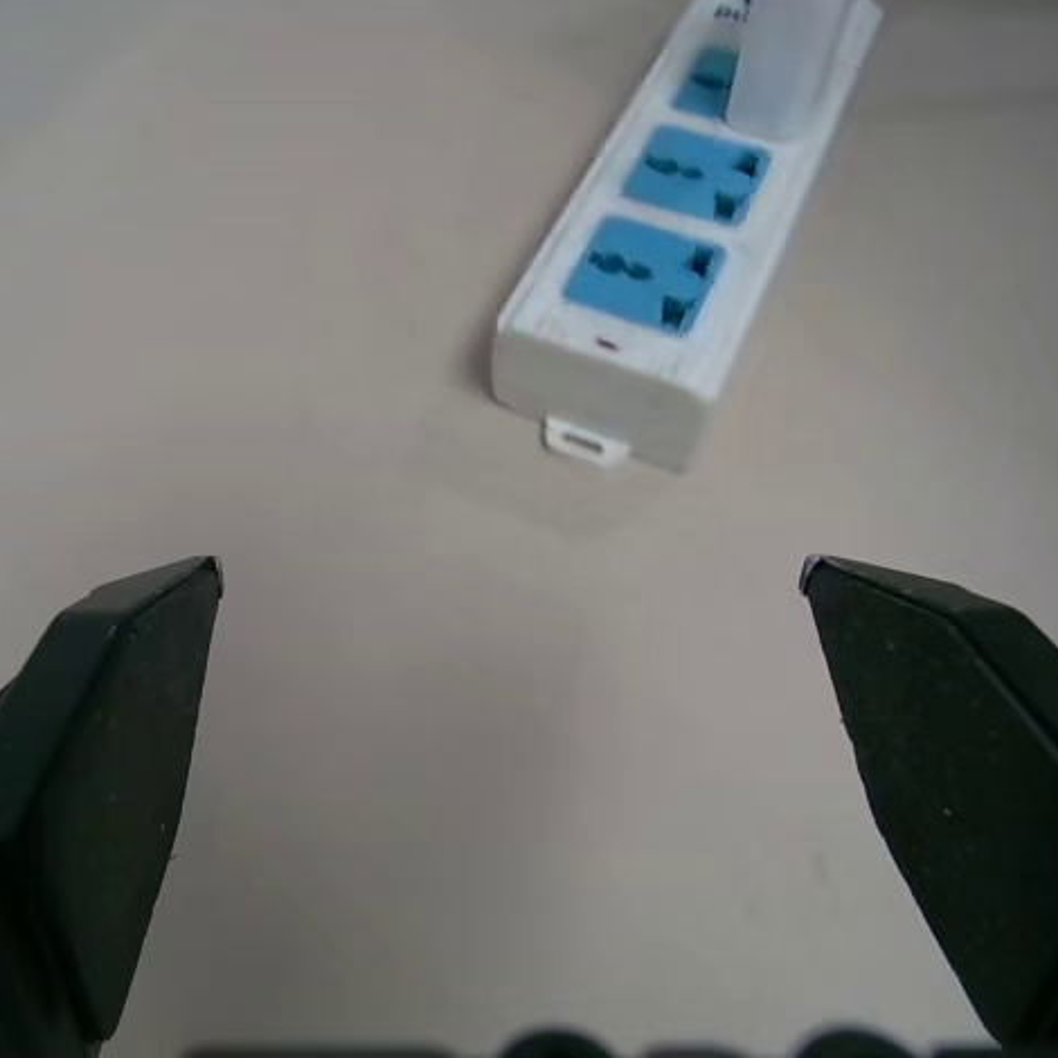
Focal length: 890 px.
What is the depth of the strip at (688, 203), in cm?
23.3
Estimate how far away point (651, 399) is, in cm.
21.0
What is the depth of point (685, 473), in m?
0.23
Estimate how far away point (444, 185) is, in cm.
28.5
